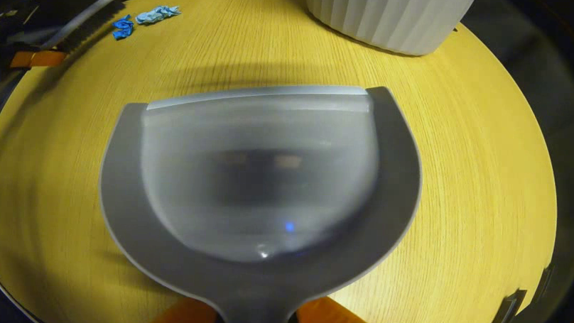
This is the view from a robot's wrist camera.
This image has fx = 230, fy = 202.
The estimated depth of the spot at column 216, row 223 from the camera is 0.14m.
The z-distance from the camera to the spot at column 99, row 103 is 0.17m.
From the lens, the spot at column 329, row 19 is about 0.21m away.
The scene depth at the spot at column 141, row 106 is 0.15m.
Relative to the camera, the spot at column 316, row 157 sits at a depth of 0.16m.
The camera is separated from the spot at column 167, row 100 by 0.16m.
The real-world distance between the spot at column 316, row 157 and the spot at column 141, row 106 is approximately 0.15m.
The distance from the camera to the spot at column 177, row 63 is 0.19m.
